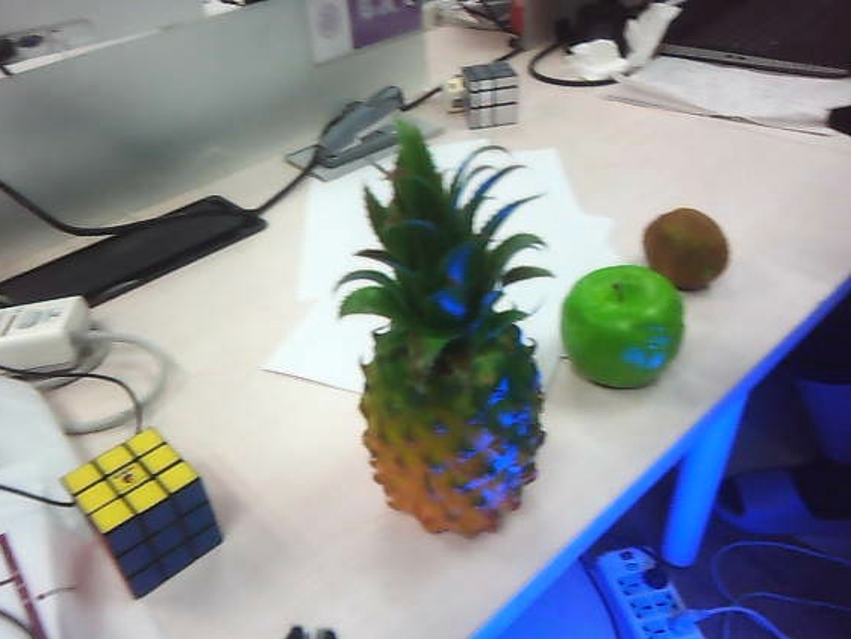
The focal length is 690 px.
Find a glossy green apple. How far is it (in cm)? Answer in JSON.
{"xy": [623, 324], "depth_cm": 43.6}
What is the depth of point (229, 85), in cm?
78.1
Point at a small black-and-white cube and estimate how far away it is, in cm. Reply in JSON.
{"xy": [491, 94], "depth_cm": 83.0}
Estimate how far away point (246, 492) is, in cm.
43.8
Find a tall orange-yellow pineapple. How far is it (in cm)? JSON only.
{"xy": [453, 406], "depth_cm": 33.0}
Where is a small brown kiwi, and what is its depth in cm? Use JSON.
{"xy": [685, 250], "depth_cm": 53.0}
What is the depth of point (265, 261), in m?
0.658
